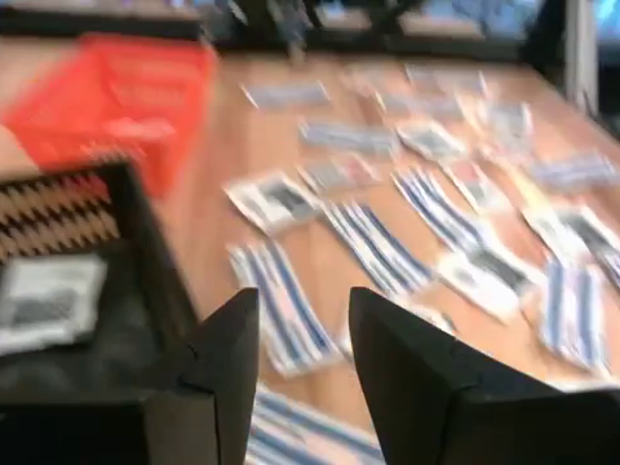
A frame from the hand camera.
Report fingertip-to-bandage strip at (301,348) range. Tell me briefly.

Roughly 11.8 centimetres.

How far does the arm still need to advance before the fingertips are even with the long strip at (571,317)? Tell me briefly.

11.8 centimetres in the pointing direction.

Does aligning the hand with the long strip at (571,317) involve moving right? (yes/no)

Yes.

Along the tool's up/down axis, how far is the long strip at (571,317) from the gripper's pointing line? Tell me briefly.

Approximately 7.3 centimetres down.

